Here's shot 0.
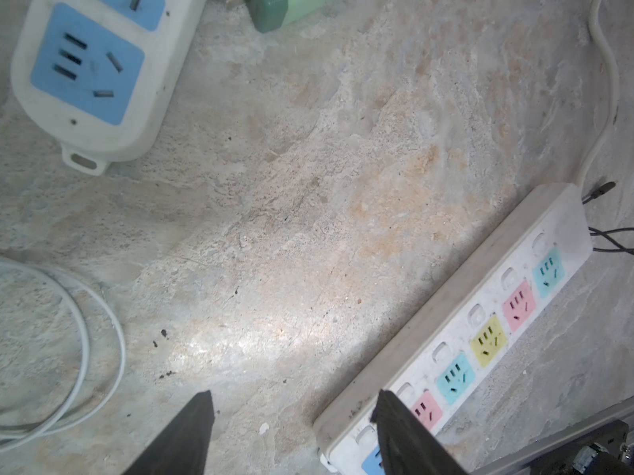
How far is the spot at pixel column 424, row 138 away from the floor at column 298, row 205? 11.3 cm
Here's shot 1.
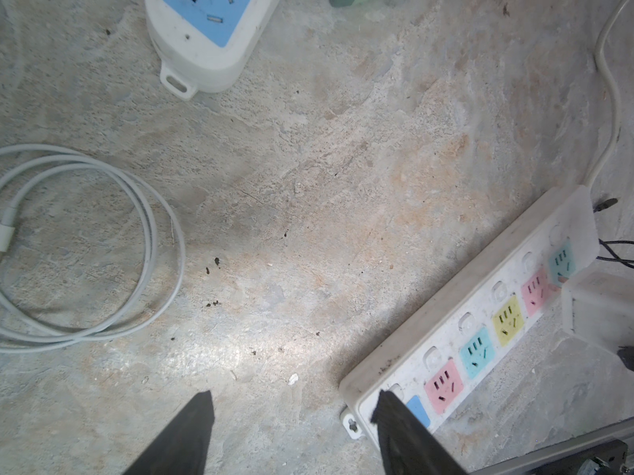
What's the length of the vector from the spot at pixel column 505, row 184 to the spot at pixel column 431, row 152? 9.6 cm
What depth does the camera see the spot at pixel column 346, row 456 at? 22.4 cm
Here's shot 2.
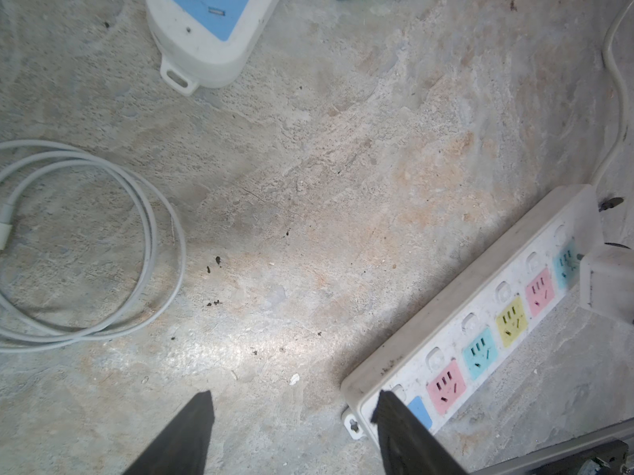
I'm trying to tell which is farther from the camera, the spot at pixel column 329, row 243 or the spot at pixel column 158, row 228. The spot at pixel column 329, row 243
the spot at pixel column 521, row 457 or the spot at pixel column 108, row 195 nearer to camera The spot at pixel column 108, row 195
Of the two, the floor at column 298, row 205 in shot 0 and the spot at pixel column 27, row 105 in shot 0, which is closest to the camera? The spot at pixel column 27, row 105 in shot 0
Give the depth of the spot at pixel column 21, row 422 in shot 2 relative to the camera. 12.9 cm
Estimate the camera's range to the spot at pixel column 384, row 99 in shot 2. 20.6 cm
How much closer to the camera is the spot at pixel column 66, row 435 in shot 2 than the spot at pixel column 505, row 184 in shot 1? 13.6 cm
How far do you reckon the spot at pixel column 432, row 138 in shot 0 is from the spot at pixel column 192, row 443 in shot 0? 23.1 cm
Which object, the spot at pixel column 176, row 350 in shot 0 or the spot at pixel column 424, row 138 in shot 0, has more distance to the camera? The spot at pixel column 424, row 138 in shot 0
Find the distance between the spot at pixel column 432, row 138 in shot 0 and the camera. 21.9 cm
